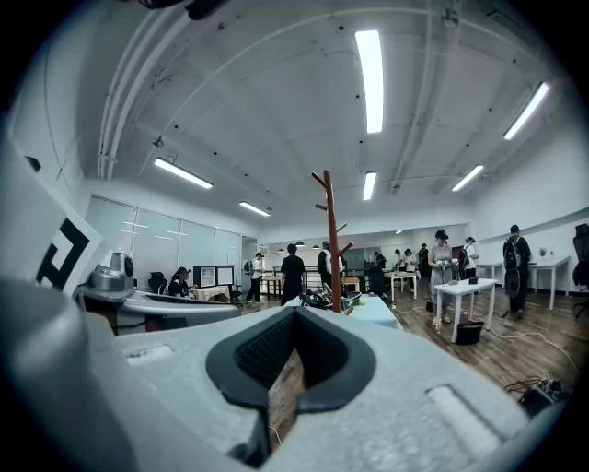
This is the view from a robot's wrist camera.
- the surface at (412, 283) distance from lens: 3.70 metres.
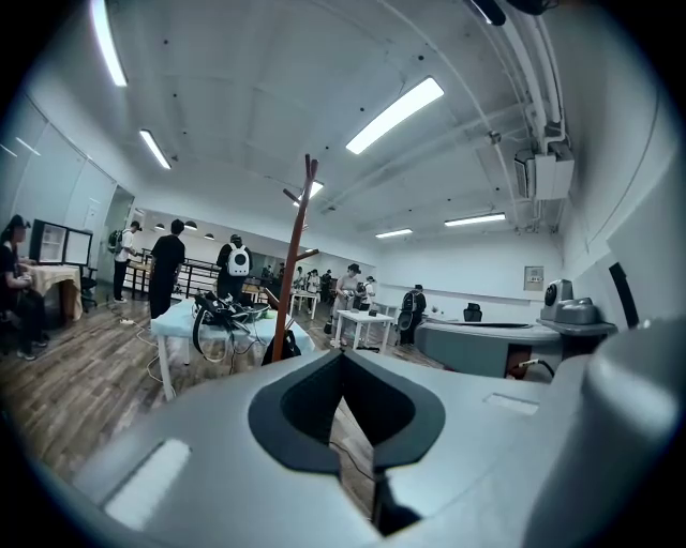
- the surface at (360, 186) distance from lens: 3.56 metres.
